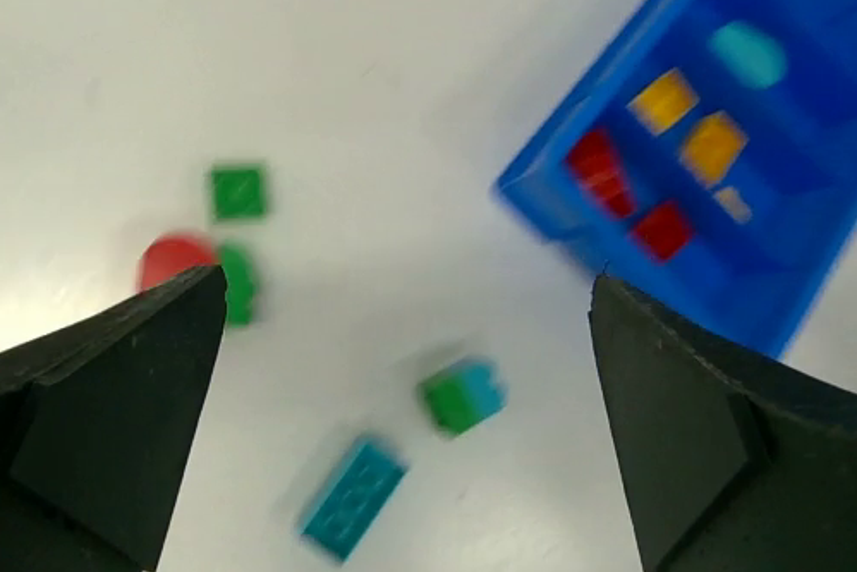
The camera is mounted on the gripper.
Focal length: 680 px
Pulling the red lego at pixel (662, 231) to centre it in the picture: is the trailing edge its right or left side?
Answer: right
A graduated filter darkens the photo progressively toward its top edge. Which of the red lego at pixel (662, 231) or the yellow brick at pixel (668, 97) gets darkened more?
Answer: the yellow brick
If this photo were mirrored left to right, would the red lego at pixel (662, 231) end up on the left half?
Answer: yes
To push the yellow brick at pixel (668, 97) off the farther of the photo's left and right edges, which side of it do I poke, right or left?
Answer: right
